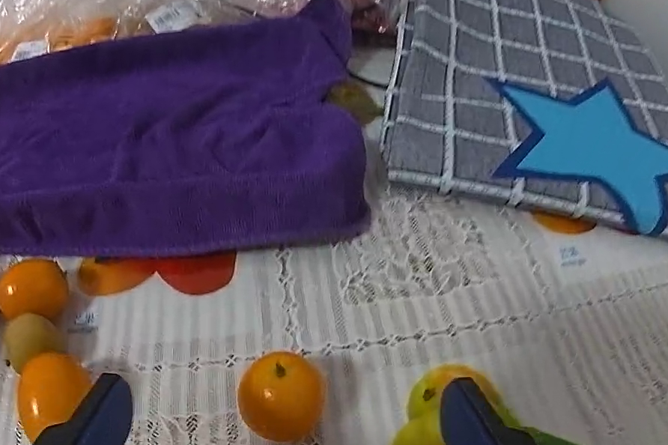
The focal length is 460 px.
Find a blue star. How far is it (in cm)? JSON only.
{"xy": [597, 138], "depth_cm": 24.1}
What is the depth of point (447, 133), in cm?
24.7
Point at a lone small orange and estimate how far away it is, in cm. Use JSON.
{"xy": [280, 398], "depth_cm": 14.7}
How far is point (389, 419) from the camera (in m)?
0.167
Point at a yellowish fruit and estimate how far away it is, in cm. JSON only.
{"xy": [33, 336], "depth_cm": 17.3}
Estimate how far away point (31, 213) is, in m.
0.213
